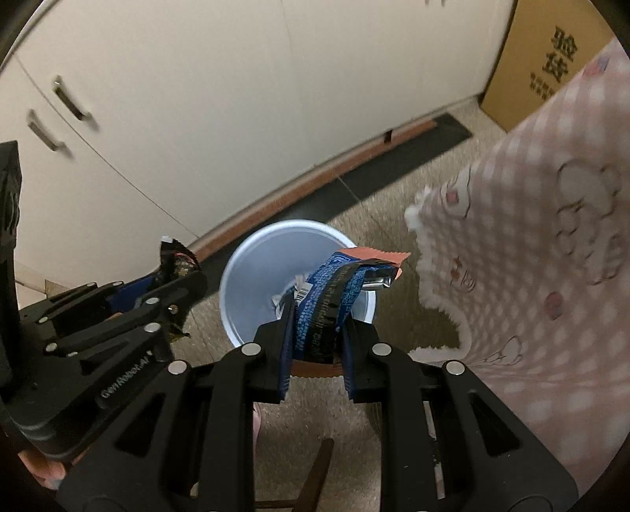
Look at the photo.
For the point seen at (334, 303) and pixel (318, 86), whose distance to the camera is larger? pixel (318, 86)
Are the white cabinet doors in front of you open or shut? The white cabinet doors are shut.
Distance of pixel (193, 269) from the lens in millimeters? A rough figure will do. 145 millimeters
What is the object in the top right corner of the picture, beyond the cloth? It is a brown cardboard box with dark writing on it.
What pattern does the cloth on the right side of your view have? It has a pale pink and white checked pattern with cartoon-like figures on it.
